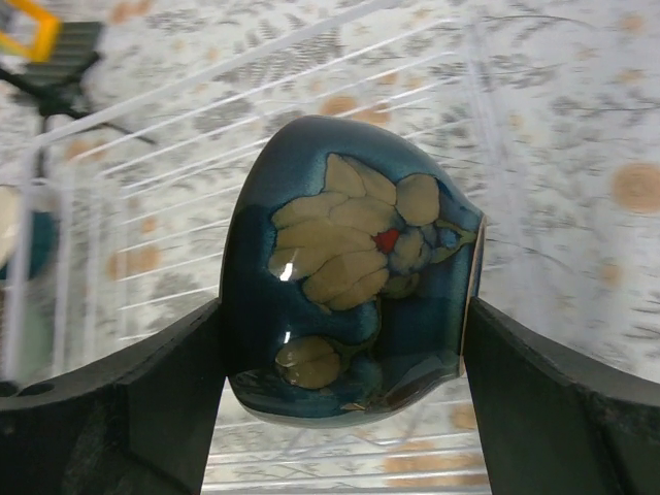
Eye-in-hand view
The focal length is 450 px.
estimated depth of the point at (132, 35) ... 58.7cm
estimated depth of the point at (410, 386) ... 13.3cm
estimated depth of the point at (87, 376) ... 8.5cm
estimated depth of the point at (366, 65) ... 43.1cm
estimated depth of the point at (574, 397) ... 7.0cm
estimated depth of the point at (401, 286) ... 12.6cm
